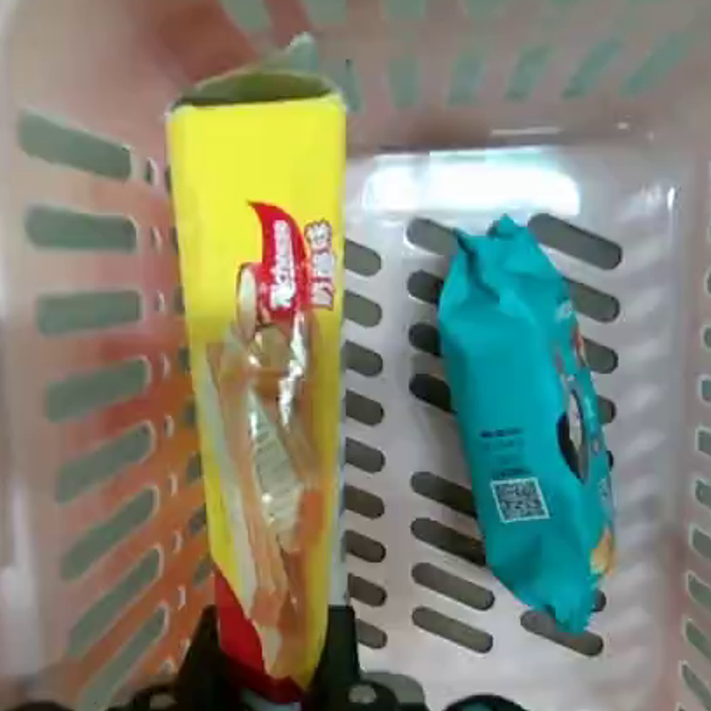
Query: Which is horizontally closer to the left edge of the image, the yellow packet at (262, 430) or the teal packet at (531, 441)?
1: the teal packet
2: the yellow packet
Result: 2
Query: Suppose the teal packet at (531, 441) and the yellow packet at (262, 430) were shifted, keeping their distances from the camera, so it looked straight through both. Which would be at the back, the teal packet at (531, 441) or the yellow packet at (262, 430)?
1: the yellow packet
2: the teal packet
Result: 2
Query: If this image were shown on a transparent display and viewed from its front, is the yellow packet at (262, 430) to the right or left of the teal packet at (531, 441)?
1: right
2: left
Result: 2
